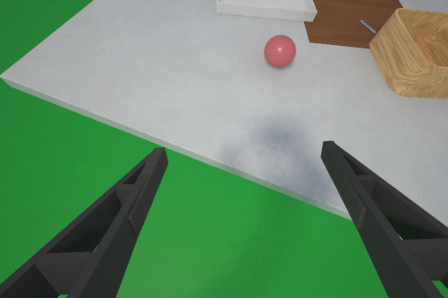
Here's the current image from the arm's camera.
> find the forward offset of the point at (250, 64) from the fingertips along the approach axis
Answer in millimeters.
~331 mm
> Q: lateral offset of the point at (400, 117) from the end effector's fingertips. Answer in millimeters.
292 mm to the right
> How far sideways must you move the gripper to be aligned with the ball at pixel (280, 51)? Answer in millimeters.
67 mm to the right
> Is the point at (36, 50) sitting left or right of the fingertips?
left
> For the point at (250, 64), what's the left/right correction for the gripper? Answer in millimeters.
20 mm to the right
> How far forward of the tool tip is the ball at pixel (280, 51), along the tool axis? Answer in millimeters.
~303 mm
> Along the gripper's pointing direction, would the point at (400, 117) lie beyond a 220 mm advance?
yes
